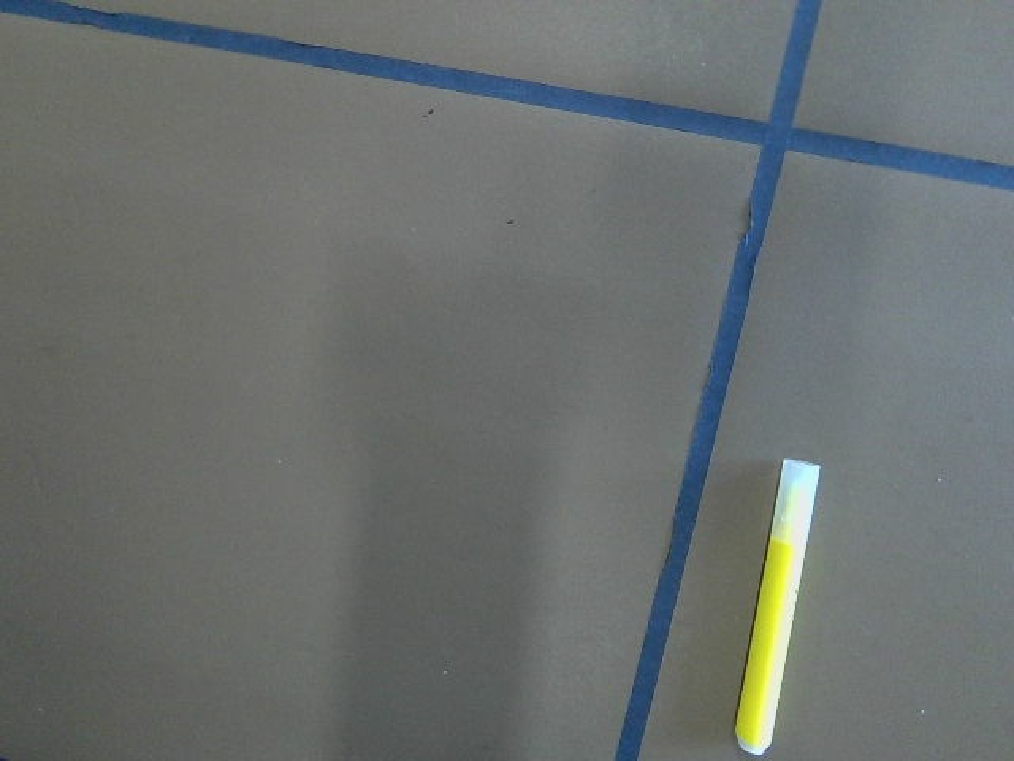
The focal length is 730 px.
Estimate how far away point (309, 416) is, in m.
0.362
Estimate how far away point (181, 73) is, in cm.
36.5
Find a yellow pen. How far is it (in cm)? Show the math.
Position in the image: (777, 603)
Opposite edges: (755, 603), (794, 610)
Apparent size = √((794 − 755)² + (610 − 603)²) = 40 px
Real size ≈ 1.7 cm
Distance = focal length × real size ÷ apparent size = 730 × 1.7 ÷ 40 = 31.0 cm
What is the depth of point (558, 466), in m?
0.346
